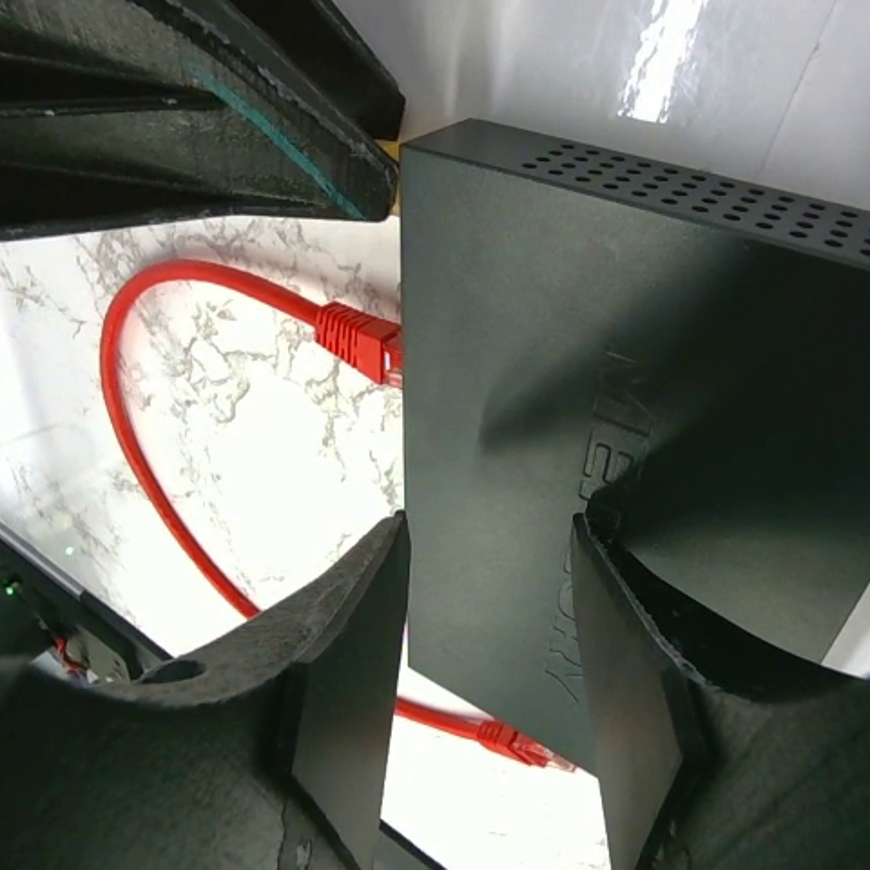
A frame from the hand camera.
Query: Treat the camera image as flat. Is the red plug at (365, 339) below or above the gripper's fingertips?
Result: Above
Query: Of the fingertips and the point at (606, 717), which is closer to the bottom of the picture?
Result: The point at (606, 717)
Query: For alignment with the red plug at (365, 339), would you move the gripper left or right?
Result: Left
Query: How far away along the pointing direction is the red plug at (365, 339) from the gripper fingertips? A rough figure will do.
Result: 46 mm
